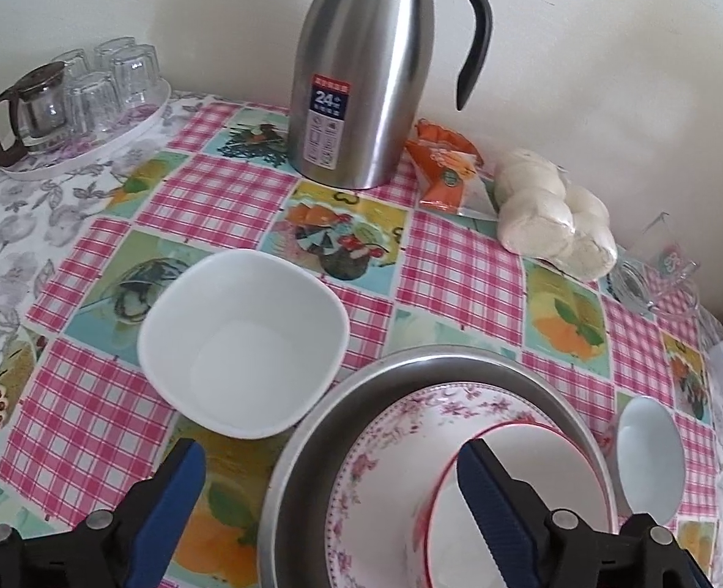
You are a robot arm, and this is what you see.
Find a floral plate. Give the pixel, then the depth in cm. [367, 510], 17.7 cm
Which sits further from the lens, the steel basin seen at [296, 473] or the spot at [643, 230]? The spot at [643, 230] is the more distant one.
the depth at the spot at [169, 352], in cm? About 20.1 cm.
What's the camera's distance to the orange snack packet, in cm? 37.1 cm.
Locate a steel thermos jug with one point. [367, 63]
